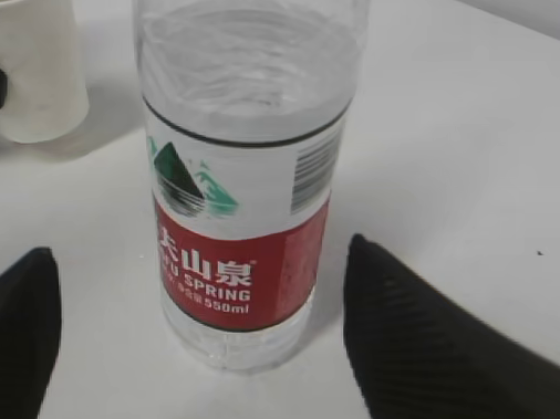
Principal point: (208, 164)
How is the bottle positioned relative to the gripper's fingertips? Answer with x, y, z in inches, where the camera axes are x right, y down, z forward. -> [0.5, -2.0, 0.4]
